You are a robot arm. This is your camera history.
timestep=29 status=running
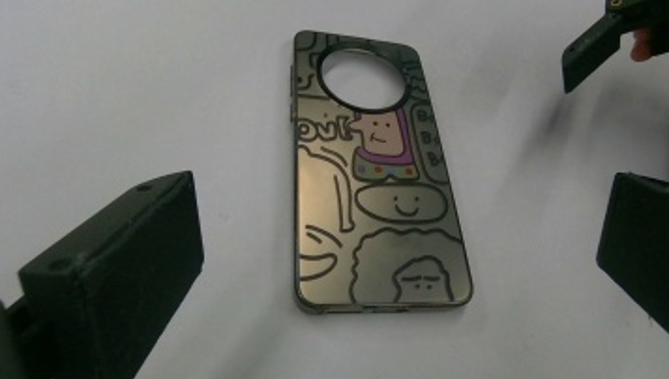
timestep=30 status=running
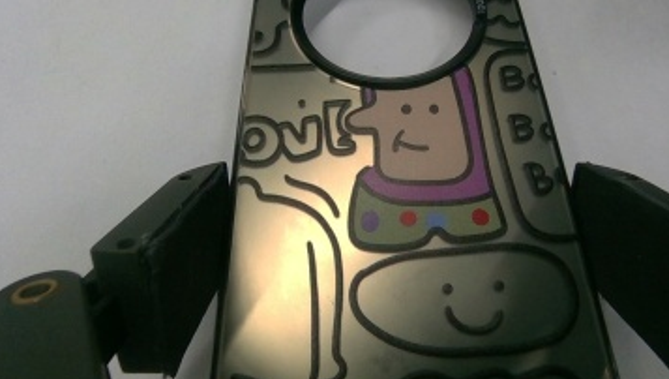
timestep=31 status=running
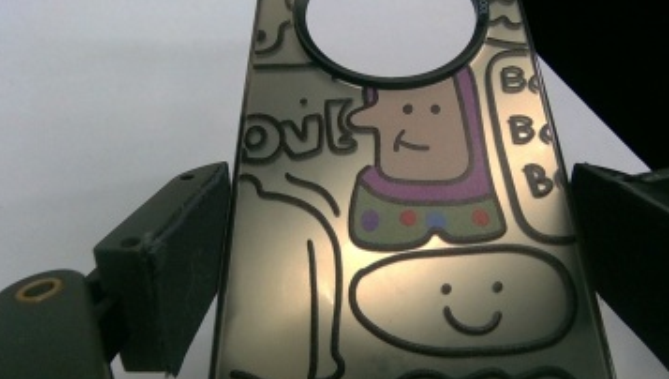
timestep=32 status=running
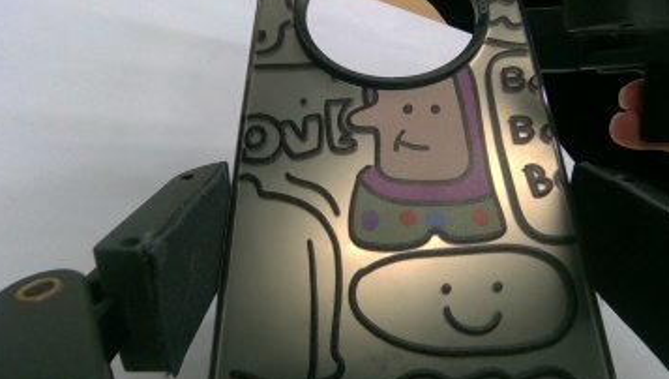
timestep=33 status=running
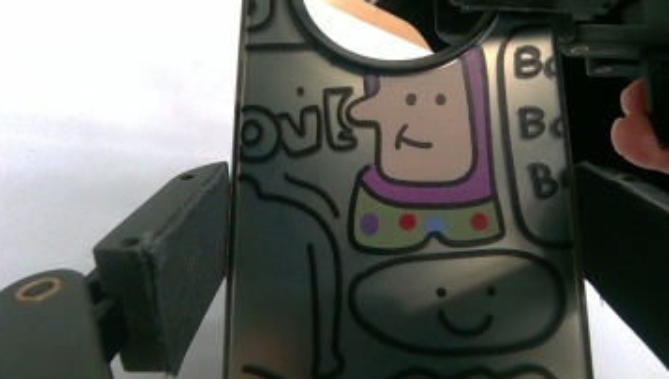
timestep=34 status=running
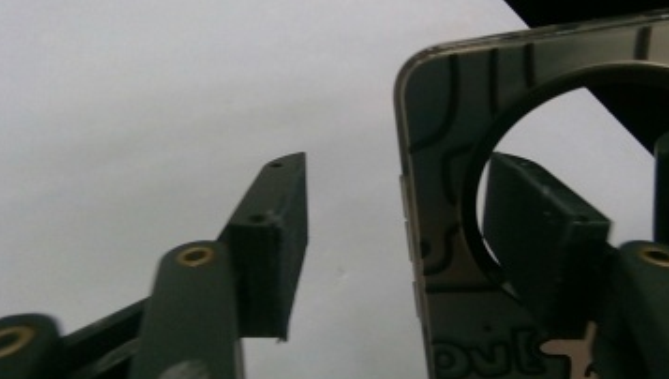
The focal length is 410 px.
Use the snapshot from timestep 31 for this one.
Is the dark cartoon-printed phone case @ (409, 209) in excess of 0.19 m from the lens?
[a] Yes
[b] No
[b] No
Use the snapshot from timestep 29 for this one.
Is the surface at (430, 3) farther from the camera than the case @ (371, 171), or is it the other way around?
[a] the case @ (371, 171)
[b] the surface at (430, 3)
[b] the surface at (430, 3)
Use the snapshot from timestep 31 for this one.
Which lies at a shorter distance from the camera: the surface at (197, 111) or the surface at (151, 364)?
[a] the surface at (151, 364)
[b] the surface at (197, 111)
[a] the surface at (151, 364)
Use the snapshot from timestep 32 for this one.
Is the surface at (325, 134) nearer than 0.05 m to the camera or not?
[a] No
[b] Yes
[a] No
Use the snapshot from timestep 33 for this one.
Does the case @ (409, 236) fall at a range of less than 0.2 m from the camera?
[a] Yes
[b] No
[a] Yes
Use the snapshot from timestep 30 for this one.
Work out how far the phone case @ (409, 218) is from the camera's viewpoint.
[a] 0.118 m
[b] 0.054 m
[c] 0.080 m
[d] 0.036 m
[c] 0.080 m
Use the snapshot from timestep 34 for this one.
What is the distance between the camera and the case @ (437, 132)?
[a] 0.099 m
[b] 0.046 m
[a] 0.099 m
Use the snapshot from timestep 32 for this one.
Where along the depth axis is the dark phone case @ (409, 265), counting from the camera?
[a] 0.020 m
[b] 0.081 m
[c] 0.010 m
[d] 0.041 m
[b] 0.081 m
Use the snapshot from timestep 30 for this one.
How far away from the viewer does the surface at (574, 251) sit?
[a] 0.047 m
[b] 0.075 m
[b] 0.075 m
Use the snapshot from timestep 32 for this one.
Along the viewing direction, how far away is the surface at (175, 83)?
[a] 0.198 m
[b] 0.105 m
[a] 0.198 m
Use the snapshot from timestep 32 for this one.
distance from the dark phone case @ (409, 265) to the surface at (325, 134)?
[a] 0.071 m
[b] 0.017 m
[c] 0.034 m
[c] 0.034 m
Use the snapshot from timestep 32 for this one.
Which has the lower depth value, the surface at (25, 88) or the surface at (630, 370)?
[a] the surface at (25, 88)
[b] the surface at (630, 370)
[a] the surface at (25, 88)
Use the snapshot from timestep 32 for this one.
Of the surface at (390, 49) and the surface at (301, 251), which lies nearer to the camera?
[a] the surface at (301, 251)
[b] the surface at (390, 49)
[a] the surface at (301, 251)
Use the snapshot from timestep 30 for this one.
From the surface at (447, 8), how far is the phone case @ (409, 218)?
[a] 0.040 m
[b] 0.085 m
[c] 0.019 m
[b] 0.085 m
